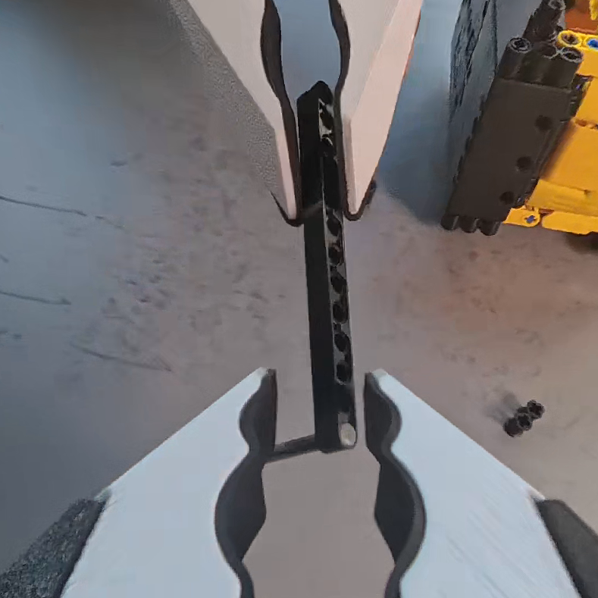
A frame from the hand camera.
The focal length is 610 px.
Camera distance of the thin black axle near x=298, y=447?
1) 16 cm 2) 11 cm
-> 1
Estimate how far from the lens pixel x=264, y=361 is.
1) 38 cm 2) 22 cm 3) 68 cm
-> 2
closest to cam between the loose black connector near x=522, y=416 and pixel x=187, y=106?
1) pixel x=187, y=106 2) the loose black connector near x=522, y=416
-> 2
